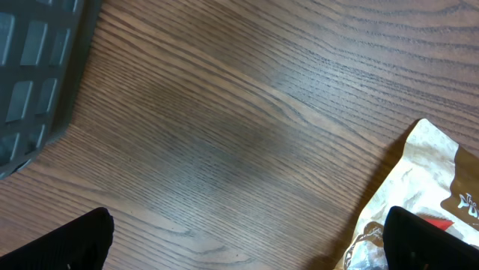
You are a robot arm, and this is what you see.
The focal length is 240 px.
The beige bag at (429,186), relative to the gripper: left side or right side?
Right
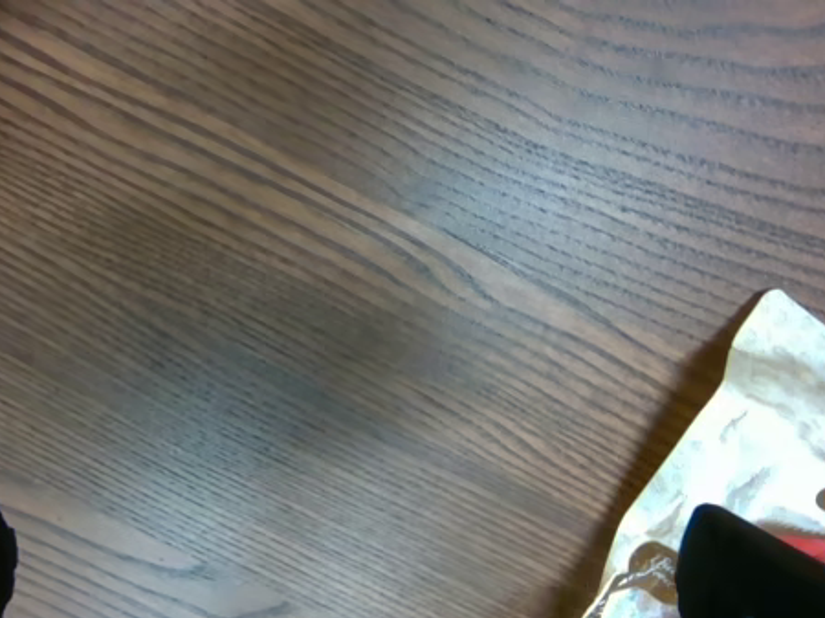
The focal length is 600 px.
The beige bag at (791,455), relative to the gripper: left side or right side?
Right
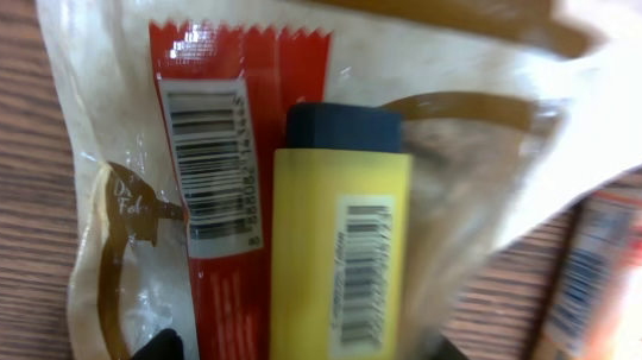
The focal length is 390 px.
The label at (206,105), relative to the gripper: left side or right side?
Left
